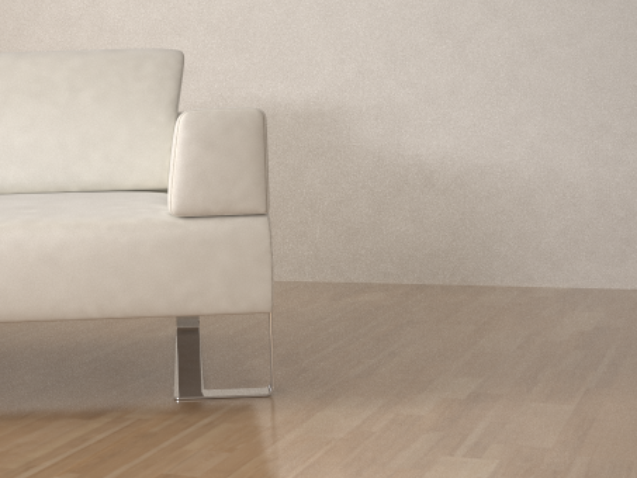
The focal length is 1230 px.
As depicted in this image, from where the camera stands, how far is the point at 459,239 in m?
4.03

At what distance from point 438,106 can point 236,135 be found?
5.88 feet

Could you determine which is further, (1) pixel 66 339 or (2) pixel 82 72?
(1) pixel 66 339

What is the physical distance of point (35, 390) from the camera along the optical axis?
2.60 metres

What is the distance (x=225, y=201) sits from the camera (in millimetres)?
2316

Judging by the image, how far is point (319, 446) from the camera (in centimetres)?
213

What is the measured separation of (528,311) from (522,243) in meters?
0.50

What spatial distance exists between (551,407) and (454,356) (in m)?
0.51

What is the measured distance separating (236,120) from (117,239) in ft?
1.04

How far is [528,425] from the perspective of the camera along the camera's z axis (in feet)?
7.41

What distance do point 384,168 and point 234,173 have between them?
181 centimetres

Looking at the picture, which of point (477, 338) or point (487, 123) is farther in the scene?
point (487, 123)

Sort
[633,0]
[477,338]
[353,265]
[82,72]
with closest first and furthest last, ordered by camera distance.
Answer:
[82,72]
[477,338]
[633,0]
[353,265]

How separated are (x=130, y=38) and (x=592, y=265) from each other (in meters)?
1.75

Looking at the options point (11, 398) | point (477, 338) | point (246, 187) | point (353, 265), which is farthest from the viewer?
point (353, 265)

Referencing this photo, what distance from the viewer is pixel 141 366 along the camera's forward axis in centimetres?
283

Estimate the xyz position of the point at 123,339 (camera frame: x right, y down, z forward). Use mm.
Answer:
(-503, 257, 3173)

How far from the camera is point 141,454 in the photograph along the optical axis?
209 centimetres

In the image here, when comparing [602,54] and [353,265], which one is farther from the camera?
[353,265]

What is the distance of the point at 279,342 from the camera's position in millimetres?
3095

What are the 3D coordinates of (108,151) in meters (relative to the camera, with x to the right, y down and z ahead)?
(-0.50, -0.21, 2.89)

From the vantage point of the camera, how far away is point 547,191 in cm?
392

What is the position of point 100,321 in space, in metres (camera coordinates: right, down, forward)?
(-0.61, 0.23, 3.47)
